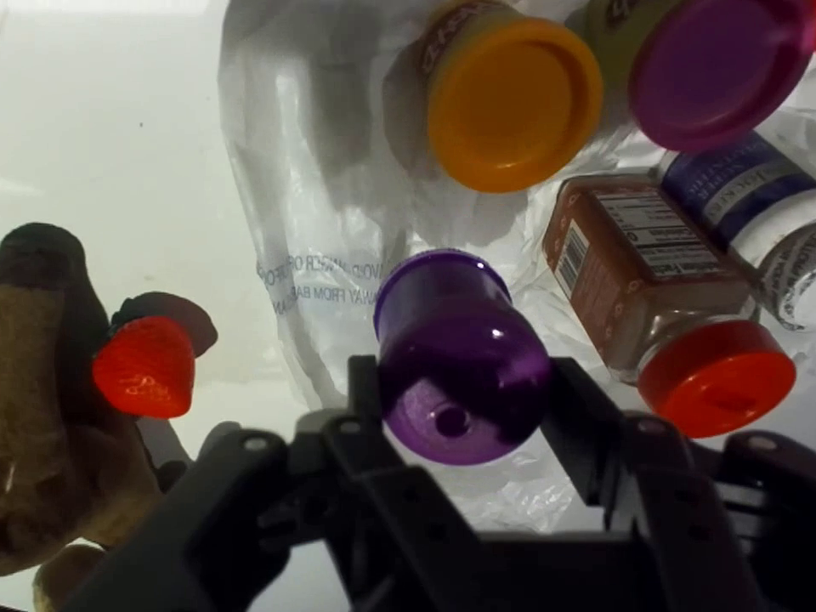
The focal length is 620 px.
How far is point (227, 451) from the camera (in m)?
0.115
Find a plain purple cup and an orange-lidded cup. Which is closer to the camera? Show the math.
Plain purple cup: pixel (454, 328), depth ≈ 15.4 cm
Orange-lidded cup: pixel (516, 106), depth ≈ 18.0 cm
Comparison: 15.4 < 18.0
Closer to the camera: plain purple cup
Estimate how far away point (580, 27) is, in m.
0.216
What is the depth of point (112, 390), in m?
0.264
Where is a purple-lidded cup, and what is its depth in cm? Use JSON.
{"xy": [722, 72], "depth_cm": 18.2}
